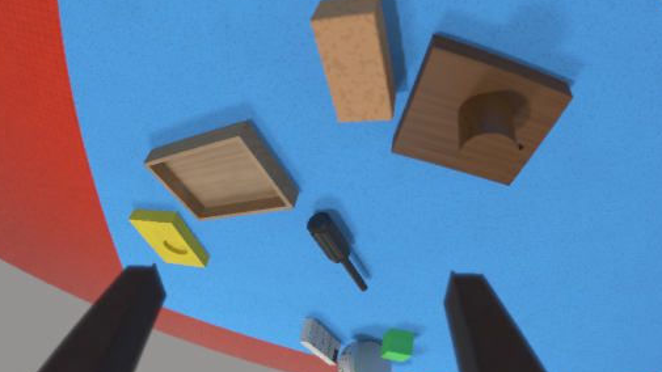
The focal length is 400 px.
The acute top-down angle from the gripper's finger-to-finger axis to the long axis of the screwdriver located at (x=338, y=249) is 68°.
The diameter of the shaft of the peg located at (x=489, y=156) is 3 centimeters.
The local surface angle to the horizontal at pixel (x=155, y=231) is 0°.
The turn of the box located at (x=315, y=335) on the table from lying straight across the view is 67°.
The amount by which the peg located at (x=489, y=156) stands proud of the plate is 3 centimeters.
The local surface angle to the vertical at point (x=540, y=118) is 90°.
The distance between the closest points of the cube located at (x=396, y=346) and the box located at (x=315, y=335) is 9 centimeters.
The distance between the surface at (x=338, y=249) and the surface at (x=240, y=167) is 12 centimeters.
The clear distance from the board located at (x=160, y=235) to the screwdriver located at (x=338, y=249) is 15 centimeters.
